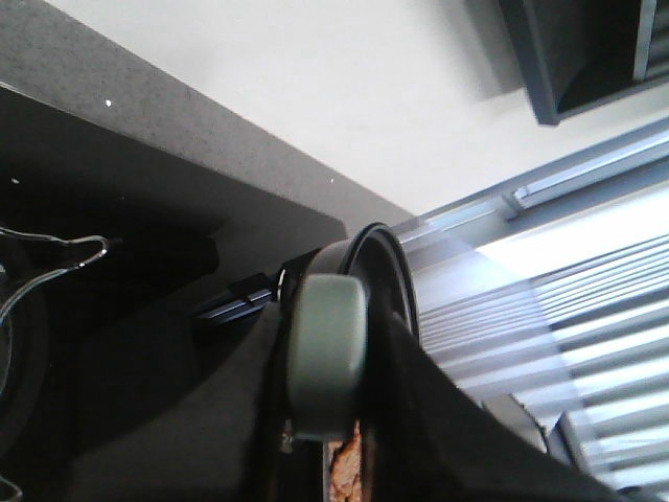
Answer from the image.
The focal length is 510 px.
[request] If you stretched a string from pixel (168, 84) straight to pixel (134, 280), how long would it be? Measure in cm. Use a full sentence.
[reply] The segment joining pixel (168, 84) and pixel (134, 280) has a length of 24 centimetres.
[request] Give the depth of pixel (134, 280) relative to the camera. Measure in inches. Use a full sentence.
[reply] Pixel (134, 280) sits 15 inches from the camera.
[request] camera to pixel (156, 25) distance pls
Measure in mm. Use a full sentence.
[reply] From the lens, pixel (156, 25) is about 461 millimetres away.
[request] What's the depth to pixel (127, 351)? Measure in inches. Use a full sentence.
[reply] Looking through the camera, pixel (127, 351) is about 13 inches away.
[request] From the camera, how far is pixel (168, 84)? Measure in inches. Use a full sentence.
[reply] The depth of pixel (168, 84) is 20 inches.
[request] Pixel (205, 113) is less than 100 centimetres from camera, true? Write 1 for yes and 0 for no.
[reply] 1
